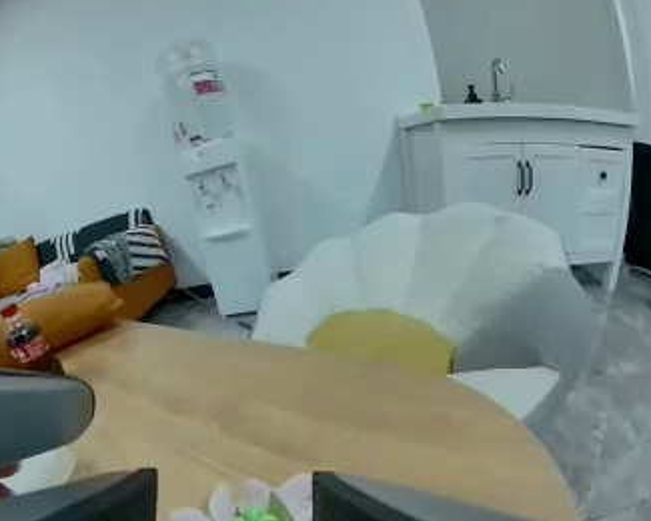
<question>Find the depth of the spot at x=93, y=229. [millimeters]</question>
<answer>1515 millimeters</answer>
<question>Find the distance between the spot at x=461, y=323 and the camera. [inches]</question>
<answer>31.1 inches</answer>
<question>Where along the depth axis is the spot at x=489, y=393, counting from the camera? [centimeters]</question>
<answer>47.6 centimeters</answer>
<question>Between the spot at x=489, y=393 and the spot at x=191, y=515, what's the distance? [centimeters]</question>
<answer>49.6 centimeters</answer>
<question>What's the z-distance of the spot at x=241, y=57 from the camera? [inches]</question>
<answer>53.8 inches</answer>
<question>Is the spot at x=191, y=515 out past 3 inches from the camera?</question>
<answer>yes</answer>
